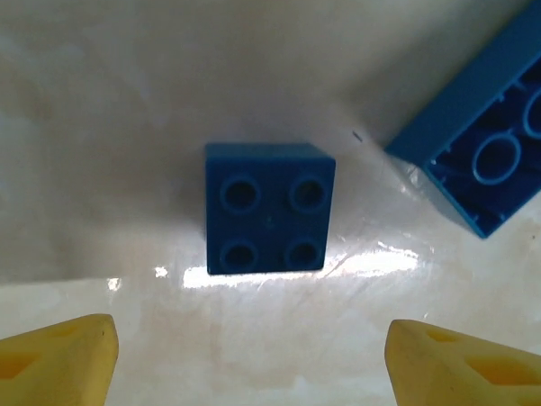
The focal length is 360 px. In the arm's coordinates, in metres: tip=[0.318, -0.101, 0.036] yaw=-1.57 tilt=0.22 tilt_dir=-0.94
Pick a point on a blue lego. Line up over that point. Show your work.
Blue lego: at (268, 191)
Going straight down, the gripper lands at: (239, 287)
Gap right in the image: about 0.004 m
Gap up in the image: about 0.039 m
Image right, in the arm's axes = (cos(yaw), sin(yaw)) = (cos(-1.57), sin(-1.57)) = (0.001, -1.000)
Image up, in the arm's axes = (-sin(yaw), cos(yaw)) = (1.000, 0.001)
Move = gap right * image right + gap up * image up = 0.004 * (0.001, -1.000) + 0.039 * (1.000, 0.001) = (0.039, -0.004) m
New position = tip + move = (0.318, -0.101) + (0.039, -0.004) = (0.357, -0.105) m
Length of the move = sqrt(0.039^2 + (-0.004)^2) = 0.039 m
Lined up already (within 0.02 m)? 0.039 >= 0.02, so no
